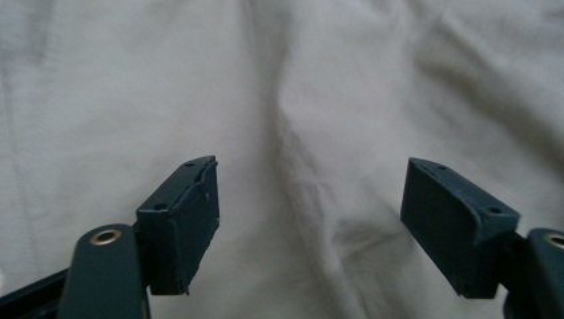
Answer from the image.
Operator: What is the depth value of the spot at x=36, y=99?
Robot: 15.0 cm
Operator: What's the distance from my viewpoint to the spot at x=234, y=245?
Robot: 12.6 cm
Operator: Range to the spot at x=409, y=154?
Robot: 16.6 cm
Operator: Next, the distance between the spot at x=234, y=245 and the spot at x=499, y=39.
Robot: 23.9 cm
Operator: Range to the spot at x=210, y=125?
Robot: 15.5 cm
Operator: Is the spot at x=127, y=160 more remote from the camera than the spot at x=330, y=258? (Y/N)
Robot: Y
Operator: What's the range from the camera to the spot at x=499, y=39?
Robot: 21.3 cm
